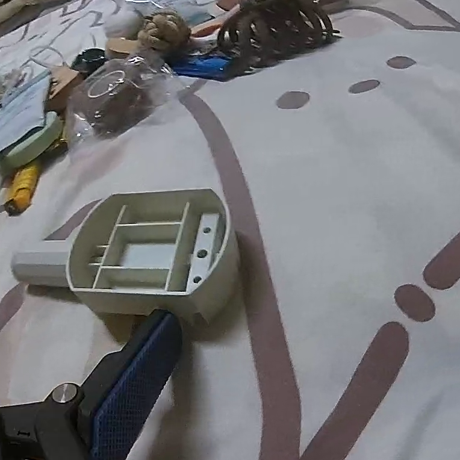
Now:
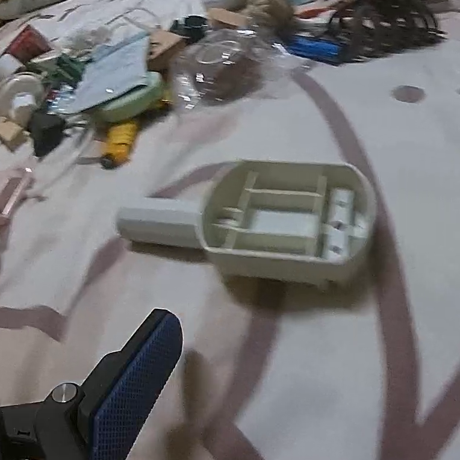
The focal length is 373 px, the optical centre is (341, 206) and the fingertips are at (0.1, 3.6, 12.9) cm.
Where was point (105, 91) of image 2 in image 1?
[8, 137]
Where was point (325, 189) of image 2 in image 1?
[190, 216]
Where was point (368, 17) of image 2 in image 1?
[255, 26]
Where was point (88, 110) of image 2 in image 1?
out of view
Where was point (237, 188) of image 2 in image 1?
[109, 225]
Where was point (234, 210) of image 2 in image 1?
[106, 247]
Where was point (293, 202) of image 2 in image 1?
[159, 234]
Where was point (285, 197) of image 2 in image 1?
[152, 229]
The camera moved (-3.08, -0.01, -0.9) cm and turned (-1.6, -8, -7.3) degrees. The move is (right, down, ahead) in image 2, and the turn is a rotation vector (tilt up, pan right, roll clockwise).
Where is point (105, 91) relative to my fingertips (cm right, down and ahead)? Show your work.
In image 1: (8, 137)
Lens distortion: too large to triangulate
Depth by eye ≈ 20.8 cm
Right of the camera ≈ -16.1 cm
Down from the camera ≈ -7.8 cm
From the fingertips = (right, down, depth) - fingertips = (-16.1, -7.8, 20.8) - (0.1, 3.6, 12.9) = (-16.2, -11.4, 7.9) cm
If I closed now, would that point be between the fingertips? no
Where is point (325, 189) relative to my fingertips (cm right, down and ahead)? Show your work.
In image 1: (190, 216)
Lens distortion: too large to triangulate
Depth by eye ≈ 14.3 cm
Right of the camera = (x - centre x) * depth / focal length = (325 - 341) * 14.3 / 373 = -0.6 cm
Down from the camera = (y - centre y) * depth / focal length = (189 - 206) * 14.3 / 373 = -0.7 cm
From the fingertips = (right, down, depth) - fingertips = (-0.6, -0.7, 14.3) - (0.1, 3.6, 12.9) = (-0.7, -4.3, 1.4) cm
If I closed now, would that point be between the fingertips? no
